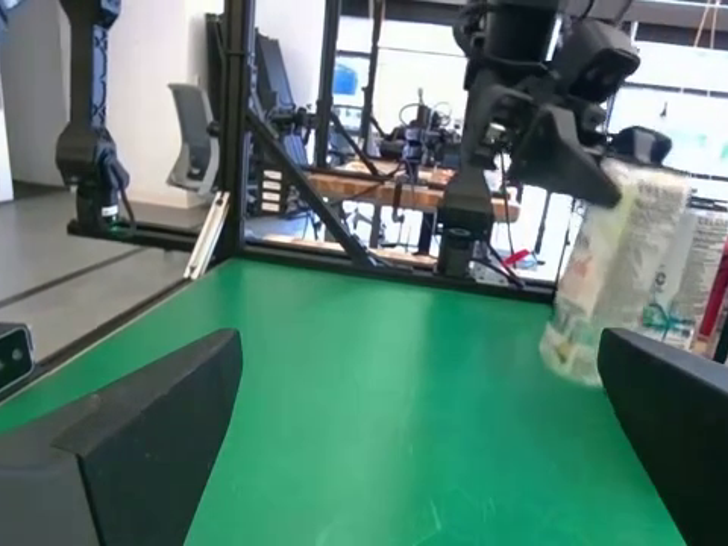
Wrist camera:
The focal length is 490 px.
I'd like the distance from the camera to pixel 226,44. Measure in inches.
29.7
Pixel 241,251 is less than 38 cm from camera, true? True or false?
False.
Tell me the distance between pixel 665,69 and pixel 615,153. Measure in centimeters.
423.1
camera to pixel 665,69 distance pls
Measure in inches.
144.3
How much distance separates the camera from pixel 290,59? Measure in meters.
3.608
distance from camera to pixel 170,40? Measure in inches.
135.9
